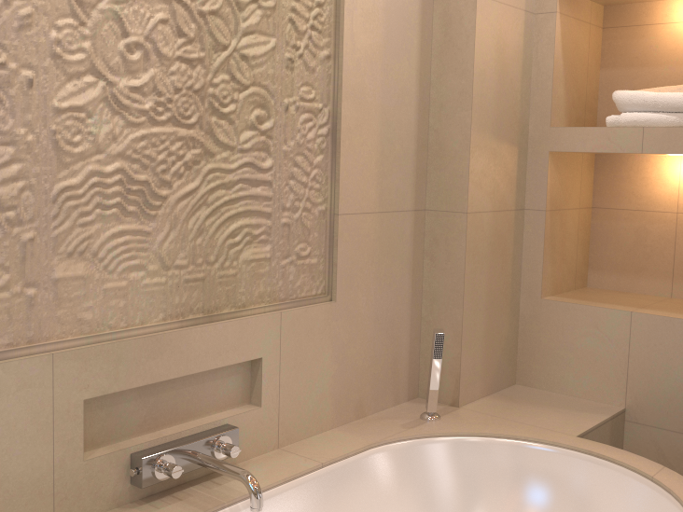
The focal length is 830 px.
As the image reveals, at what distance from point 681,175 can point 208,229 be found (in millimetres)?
1709

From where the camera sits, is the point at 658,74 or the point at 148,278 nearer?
the point at 148,278

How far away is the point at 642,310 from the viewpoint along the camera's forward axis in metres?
2.59

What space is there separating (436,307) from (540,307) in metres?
0.41

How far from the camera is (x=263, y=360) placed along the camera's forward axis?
2079 millimetres

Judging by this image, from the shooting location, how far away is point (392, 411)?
249 cm

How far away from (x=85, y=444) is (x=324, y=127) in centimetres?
100

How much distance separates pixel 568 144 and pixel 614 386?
0.78 metres

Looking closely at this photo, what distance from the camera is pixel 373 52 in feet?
7.53

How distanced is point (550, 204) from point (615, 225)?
1.18ft

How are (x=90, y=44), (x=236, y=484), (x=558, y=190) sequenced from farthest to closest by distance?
(x=558, y=190)
(x=236, y=484)
(x=90, y=44)

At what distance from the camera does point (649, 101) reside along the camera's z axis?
2516 mm

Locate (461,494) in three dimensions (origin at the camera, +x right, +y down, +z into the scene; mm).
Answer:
(330, 658, 2289)

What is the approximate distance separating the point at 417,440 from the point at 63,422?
3.29 ft

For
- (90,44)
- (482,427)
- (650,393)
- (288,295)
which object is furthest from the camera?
(650,393)

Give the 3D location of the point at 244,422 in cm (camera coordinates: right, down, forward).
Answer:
(-24, 41, 205)

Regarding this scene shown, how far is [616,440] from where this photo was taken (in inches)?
101

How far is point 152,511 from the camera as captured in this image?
1.76 meters

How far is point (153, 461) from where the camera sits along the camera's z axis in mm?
1787

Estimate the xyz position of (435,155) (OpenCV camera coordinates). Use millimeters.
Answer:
(288, -310, 2535)

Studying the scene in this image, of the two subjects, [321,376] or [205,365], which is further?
[321,376]

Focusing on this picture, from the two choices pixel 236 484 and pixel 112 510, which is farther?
pixel 236 484

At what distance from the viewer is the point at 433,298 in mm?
2579
